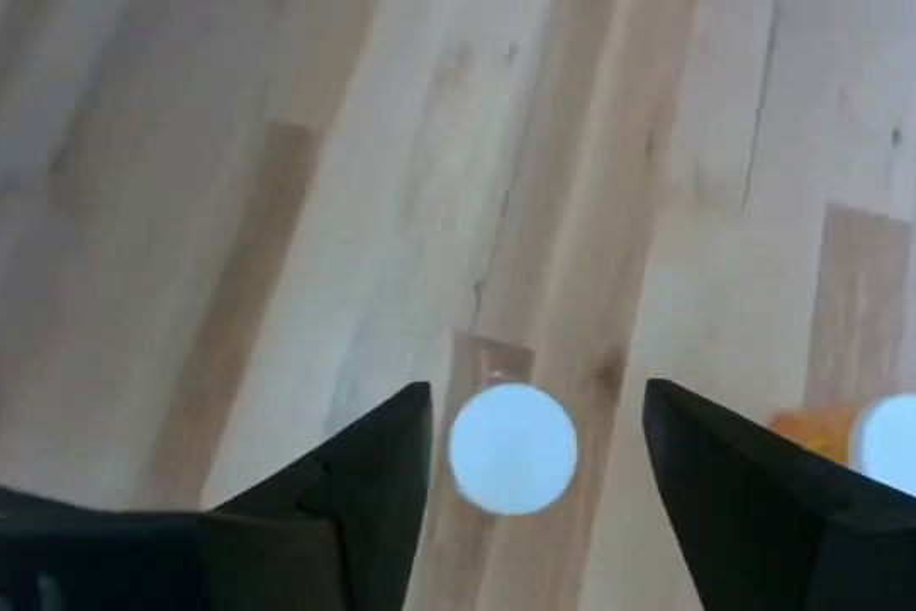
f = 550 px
Query: If I'm looking through this camera, how far away is the white cap at pixel (513, 433)?
Result: 7.5 inches.
Query: What gripper opening do I need for the white cap at pixel (513, 433)?
Result: 1.7 inches.
